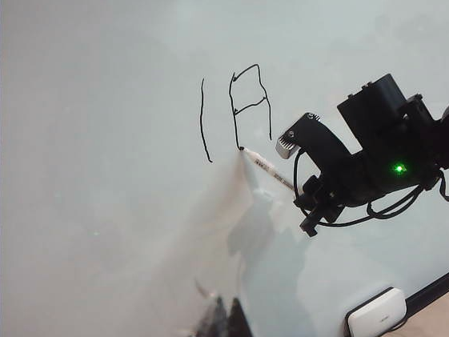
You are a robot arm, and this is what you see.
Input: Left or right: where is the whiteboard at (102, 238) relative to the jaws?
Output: left
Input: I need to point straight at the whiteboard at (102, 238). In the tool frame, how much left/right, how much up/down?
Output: left 204 millimeters; down 241 millimeters
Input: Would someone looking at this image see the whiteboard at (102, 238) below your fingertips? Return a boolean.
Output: false
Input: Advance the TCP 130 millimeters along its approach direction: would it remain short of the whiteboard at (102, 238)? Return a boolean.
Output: true
